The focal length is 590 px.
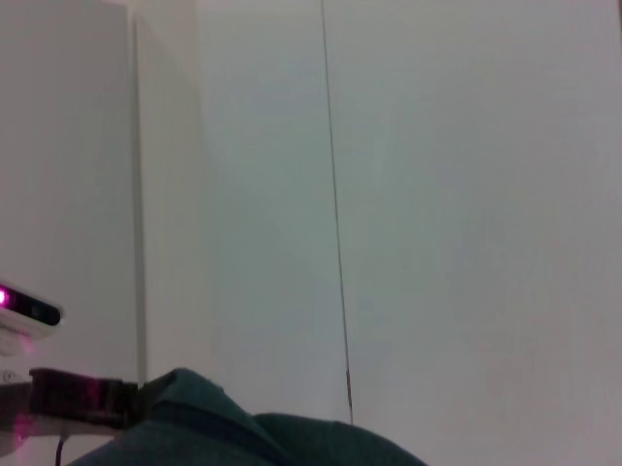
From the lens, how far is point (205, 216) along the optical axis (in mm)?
1033

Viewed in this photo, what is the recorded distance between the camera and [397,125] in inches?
25.53

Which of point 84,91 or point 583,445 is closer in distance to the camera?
point 583,445

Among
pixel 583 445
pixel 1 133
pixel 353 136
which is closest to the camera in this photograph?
pixel 583 445

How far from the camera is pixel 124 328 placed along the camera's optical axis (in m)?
1.31

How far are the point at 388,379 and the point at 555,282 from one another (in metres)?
0.24

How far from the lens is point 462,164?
1.896 ft

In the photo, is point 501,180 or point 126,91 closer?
point 501,180

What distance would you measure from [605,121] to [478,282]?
0.18 m

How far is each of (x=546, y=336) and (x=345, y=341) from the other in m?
0.27

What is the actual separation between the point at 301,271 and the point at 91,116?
2.560ft

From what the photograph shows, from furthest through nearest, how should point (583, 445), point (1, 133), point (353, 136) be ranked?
1. point (1, 133)
2. point (353, 136)
3. point (583, 445)

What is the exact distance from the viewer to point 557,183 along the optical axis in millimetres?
499

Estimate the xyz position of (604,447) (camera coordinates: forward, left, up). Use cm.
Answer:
(46.6, -22.5, -16.7)

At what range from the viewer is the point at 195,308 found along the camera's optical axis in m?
1.06

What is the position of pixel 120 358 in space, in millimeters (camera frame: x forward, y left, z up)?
(1306, 434, -274)

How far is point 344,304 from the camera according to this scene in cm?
72.1

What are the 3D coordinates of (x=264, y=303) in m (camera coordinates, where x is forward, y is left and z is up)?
(0.872, 0.078, -0.102)

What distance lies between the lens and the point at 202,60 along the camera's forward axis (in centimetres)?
103.4

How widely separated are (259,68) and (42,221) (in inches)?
26.18

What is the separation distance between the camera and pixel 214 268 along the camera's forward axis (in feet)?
3.29

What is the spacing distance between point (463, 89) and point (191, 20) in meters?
0.66

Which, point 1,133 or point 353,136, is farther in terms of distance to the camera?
point 1,133
